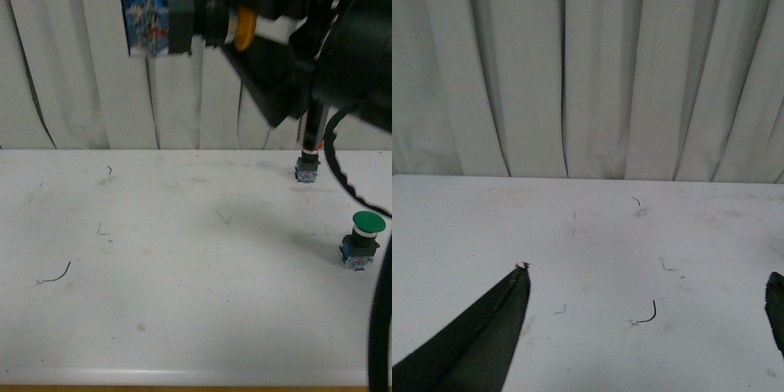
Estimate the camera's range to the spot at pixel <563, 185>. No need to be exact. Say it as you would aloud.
sixty-nine centimetres
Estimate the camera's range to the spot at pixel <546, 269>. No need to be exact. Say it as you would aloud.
forty-seven centimetres
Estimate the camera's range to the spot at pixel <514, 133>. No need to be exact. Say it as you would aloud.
sixty-four centimetres
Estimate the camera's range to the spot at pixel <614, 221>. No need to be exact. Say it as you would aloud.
fifty-seven centimetres
